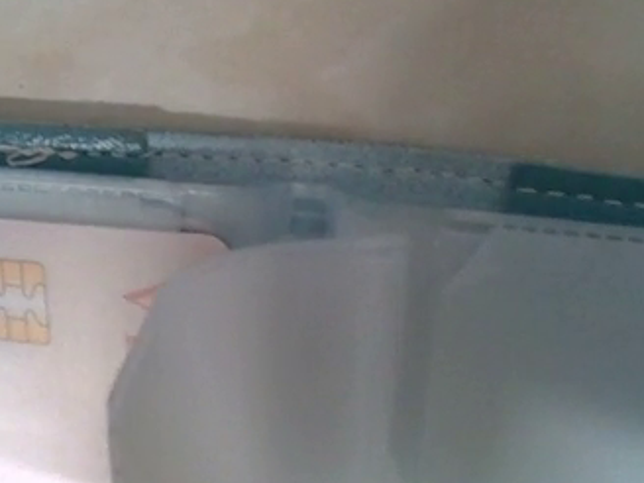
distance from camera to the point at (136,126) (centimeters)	9.5
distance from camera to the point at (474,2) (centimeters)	8.9
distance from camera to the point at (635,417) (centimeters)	10.3
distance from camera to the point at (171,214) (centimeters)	9.7
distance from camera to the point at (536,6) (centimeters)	8.9
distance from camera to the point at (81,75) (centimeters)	9.3
